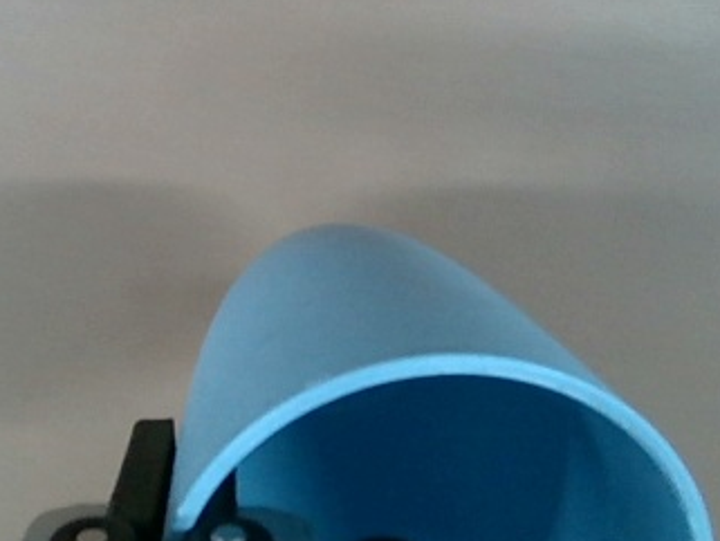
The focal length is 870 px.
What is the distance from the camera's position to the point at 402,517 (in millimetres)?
204

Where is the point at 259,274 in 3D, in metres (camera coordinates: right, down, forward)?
(-0.024, 0.001, 0.205)

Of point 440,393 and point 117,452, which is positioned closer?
point 440,393

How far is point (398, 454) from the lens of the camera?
22.0 centimetres

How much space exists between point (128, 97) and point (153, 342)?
0.267ft

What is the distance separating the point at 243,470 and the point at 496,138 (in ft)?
0.454

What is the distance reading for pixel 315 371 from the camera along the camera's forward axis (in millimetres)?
123

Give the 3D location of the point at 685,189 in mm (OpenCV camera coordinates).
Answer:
(106, -28, 303)

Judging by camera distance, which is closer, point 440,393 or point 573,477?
point 573,477

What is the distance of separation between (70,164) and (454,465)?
14.8 centimetres

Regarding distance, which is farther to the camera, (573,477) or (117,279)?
(117,279)

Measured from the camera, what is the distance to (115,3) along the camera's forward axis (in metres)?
0.255

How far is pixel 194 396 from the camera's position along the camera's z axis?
6.18 inches

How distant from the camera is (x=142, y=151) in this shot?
0.269m

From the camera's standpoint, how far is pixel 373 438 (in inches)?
8.88

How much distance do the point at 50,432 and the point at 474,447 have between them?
15.4 cm

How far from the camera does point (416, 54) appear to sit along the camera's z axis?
0.275 meters

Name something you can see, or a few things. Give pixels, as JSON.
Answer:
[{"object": "blue cup", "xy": [409, 391]}]
